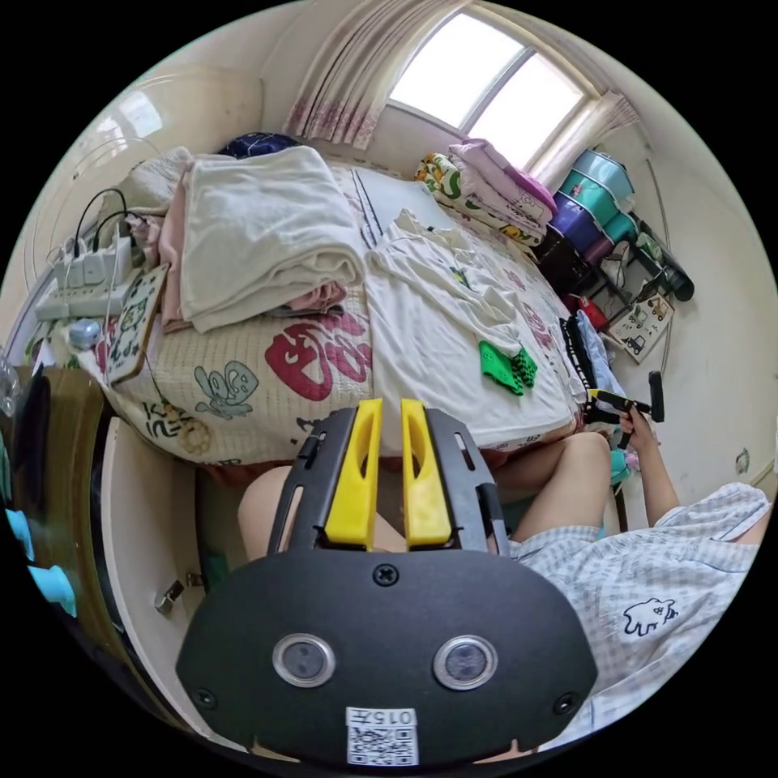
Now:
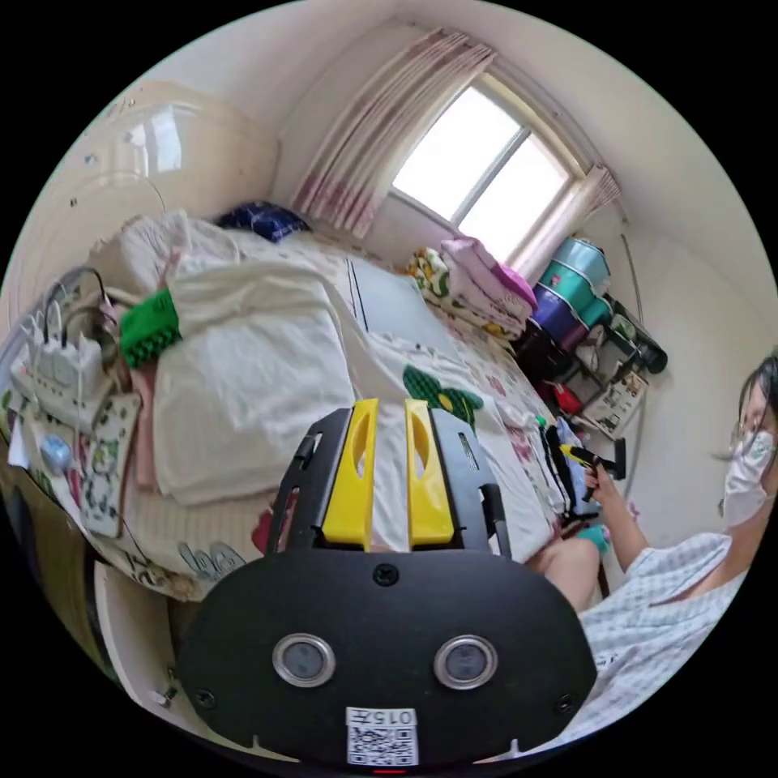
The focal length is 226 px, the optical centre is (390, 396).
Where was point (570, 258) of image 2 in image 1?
[592, 171]
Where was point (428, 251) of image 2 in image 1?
[436, 156]
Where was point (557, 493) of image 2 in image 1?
[578, 383]
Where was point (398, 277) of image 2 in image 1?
[407, 182]
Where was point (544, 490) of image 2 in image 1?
[565, 379]
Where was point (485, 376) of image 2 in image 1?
[502, 269]
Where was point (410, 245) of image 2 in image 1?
[417, 153]
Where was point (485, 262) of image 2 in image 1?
[497, 163]
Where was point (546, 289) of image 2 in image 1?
[568, 198]
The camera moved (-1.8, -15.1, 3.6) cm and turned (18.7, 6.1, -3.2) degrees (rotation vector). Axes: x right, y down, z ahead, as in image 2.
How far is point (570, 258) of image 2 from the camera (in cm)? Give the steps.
In image 1: (592, 171)
Lens distortion: too large to triangulate
Depth ≈ 151.0 cm
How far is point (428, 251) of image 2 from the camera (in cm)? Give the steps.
In image 1: (436, 156)
Lens distortion: too large to triangulate
Depth ≈ 152.1 cm
